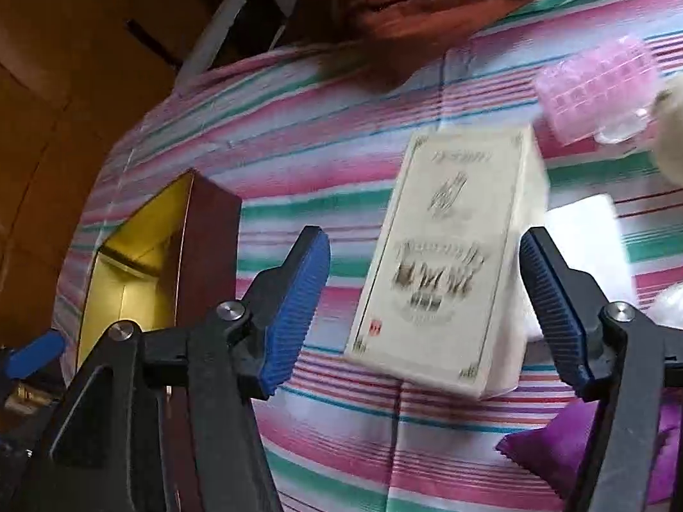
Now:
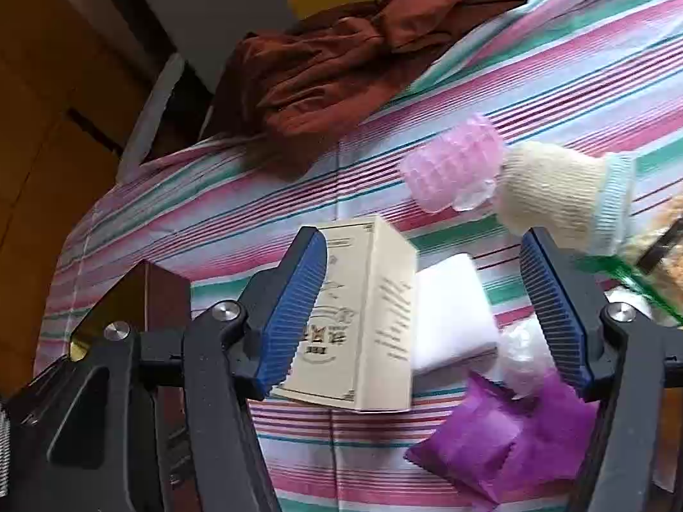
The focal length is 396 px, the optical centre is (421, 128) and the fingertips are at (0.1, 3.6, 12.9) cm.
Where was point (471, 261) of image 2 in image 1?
[610, 205]
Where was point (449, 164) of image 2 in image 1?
[594, 85]
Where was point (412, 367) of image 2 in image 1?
[526, 334]
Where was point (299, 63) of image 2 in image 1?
out of view
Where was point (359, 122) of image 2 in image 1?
[472, 34]
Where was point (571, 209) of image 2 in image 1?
out of view
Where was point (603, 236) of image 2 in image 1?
out of view
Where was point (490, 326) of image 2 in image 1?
[627, 290]
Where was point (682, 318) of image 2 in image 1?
out of view
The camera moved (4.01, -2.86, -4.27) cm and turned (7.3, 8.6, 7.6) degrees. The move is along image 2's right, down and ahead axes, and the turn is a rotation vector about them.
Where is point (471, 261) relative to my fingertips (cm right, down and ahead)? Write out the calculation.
In image 1: (610, 205)
Lens distortion: too large to triangulate
Depth: about 21.2 cm
Right of the camera: about 2.8 cm
Down from the camera: about 7.4 cm
Offset = (right, down, depth) - fingertips = (2.8, 7.4, 21.2) - (0.1, 3.6, 12.9) = (2.7, 3.8, 8.3) cm
Between the fingers? no
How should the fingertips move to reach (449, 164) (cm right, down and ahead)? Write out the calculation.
In image 1: (594, 85)
Lens distortion: too large to triangulate
Depth: about 24.0 cm
Right of the camera = (x - centre x) * depth / focal length = (449 - 421) * 24.0 / 396 = 1.7 cm
Down from the camera = (y - centre y) * depth / focal length = (164 - 128) * 24.0 / 396 = 2.2 cm
Offset = (right, down, depth) - fingertips = (1.7, 2.2, 24.0) - (0.1, 3.6, 12.9) = (1.6, -1.4, 11.1) cm
Between the fingers? no
